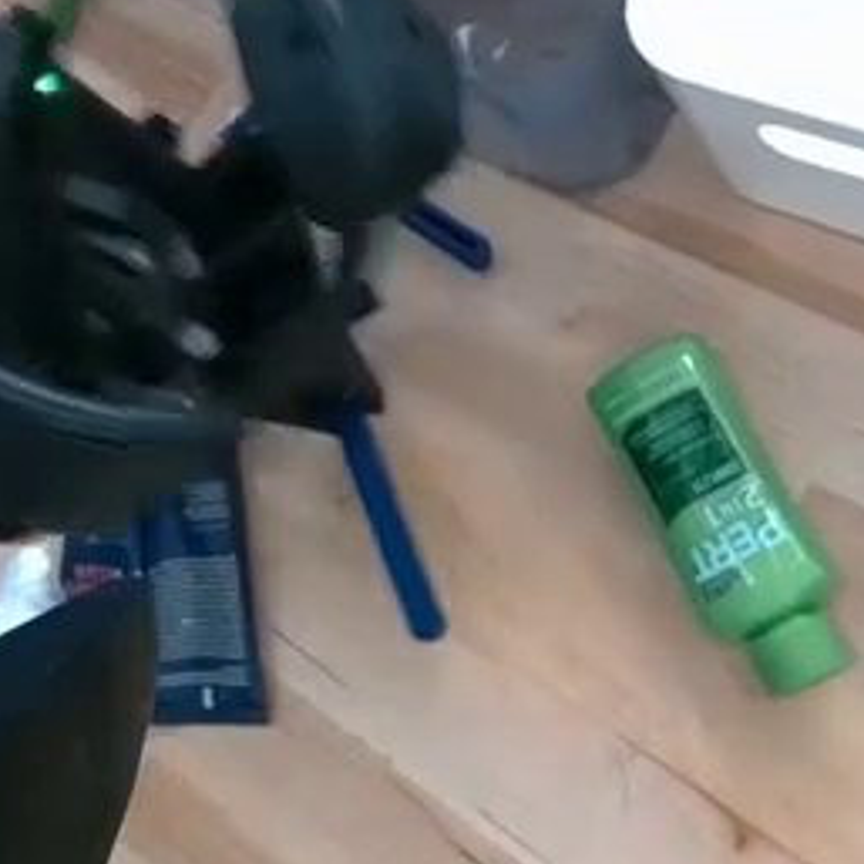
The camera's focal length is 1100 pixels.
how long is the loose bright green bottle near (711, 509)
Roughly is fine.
roughly 0.10 m
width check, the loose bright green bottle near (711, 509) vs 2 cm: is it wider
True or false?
true
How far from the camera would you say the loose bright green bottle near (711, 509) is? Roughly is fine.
roughly 0.29 m
